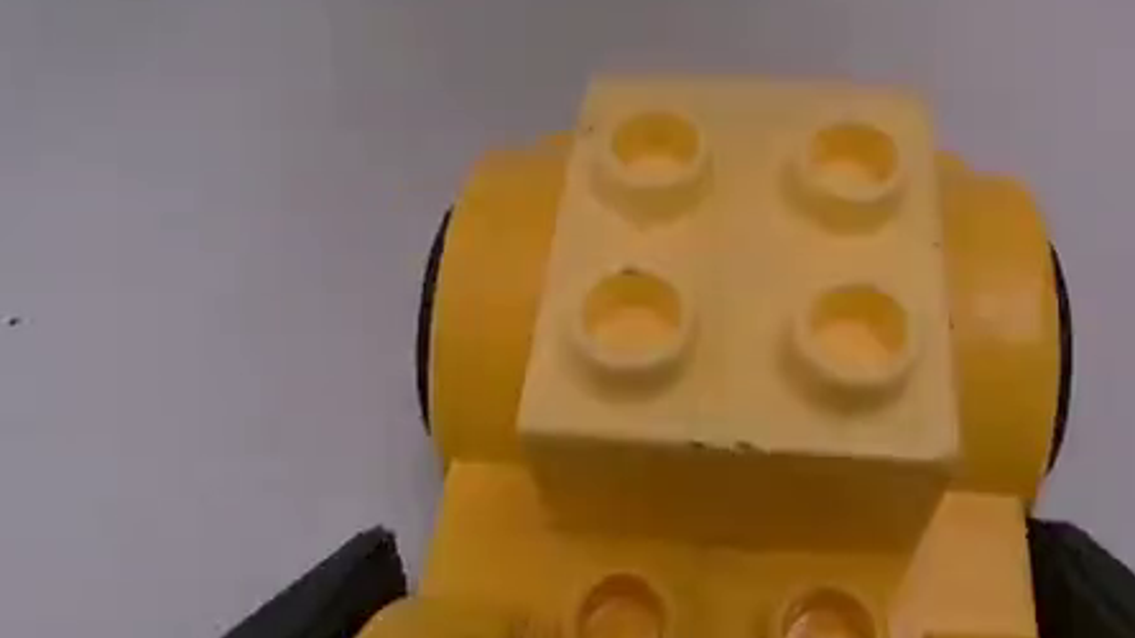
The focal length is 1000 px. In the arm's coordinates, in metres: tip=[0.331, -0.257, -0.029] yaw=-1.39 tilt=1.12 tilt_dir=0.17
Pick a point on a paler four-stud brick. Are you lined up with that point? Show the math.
Paler four-stud brick: at (746, 269)
Going straight down, the gripper lands at: (715, 583)
Offset right in the image: about 0.002 m
Offset up in the image: about 0.014 m
Image right, in the arm's axes = (cos(yaw), sin(yaw)) = (cos(-1.39), sin(-1.39)) = (0.180, -0.984)
Image up, in the arm's axes = (-sin(yaw), cos(yaw)) = (0.984, 0.180)
Move = offset right * image right + offset up * image up = 0.002 * (0.180, -0.984) + 0.014 * (0.984, 0.180) = (0.014, 0.001) m
Target = tip + move = (0.331, -0.257) + (0.014, 0.001) = (0.345, -0.256) m
Distance to move = sqrt(0.014^2 + 0.001^2) = 0.014 m
Lined up (within 0.02 m)? 0.014 < 0.02, so yes
